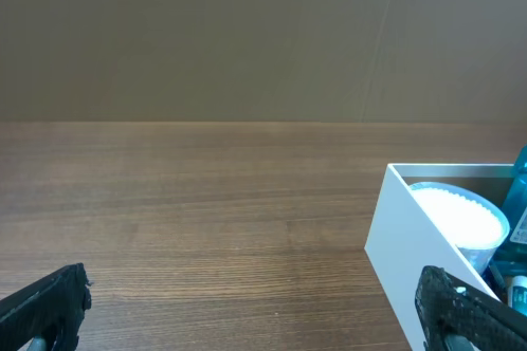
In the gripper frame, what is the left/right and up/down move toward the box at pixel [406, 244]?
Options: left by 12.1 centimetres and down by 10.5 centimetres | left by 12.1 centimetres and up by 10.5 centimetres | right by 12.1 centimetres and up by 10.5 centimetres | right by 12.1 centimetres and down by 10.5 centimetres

right by 12.1 centimetres and down by 10.5 centimetres

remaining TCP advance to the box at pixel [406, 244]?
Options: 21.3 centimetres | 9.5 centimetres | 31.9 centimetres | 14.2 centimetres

14.2 centimetres

